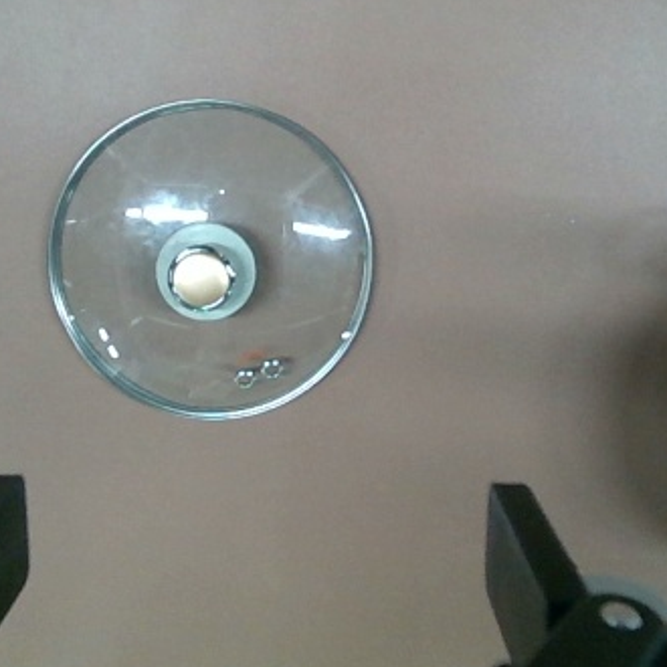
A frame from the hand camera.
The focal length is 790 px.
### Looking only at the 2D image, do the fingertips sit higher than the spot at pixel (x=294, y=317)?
no

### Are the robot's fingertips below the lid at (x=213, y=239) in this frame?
yes

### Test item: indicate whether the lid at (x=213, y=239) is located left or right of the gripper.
left

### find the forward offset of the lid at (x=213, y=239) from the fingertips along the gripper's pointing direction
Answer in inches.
15.2

